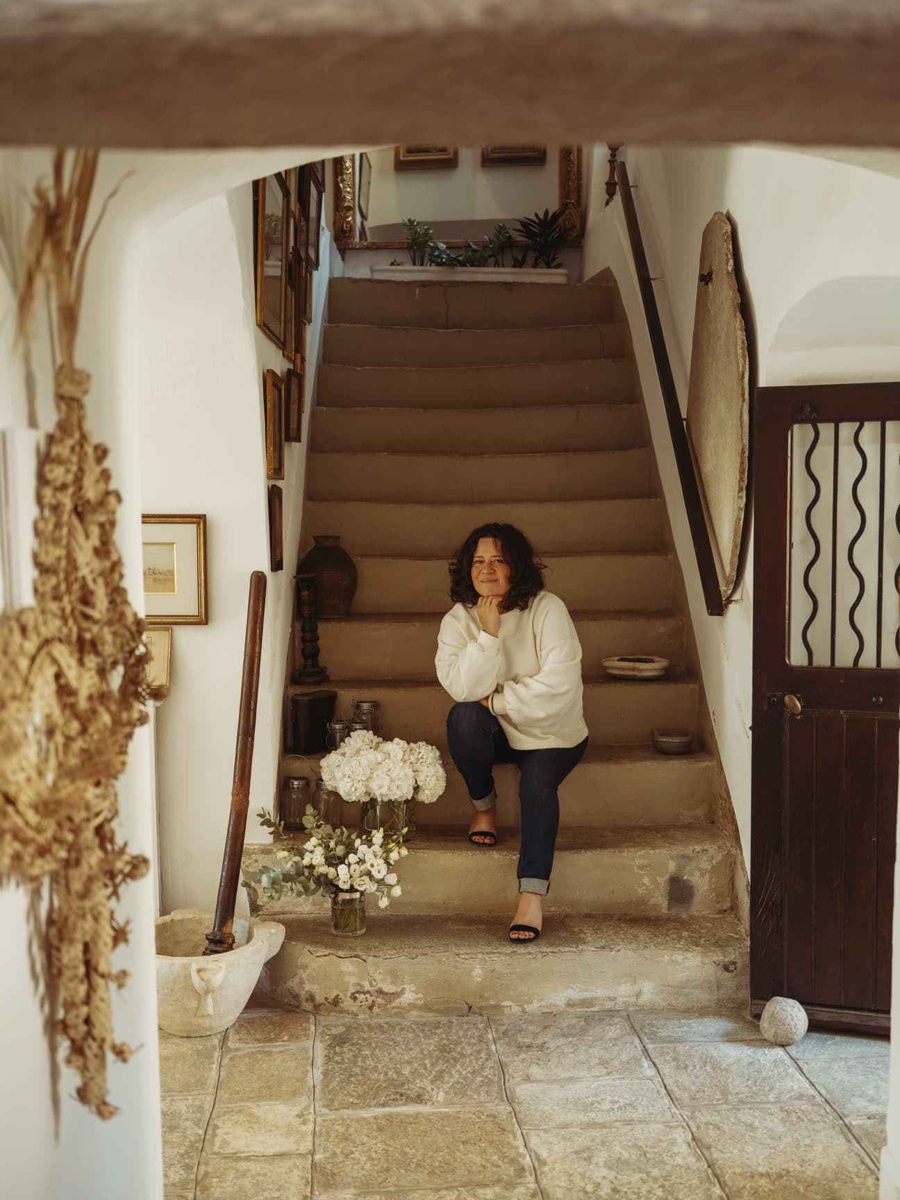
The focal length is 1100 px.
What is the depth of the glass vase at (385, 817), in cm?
333.0
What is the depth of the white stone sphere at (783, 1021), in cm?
289.3
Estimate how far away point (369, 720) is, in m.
3.721
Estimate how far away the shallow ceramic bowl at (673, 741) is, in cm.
370.5
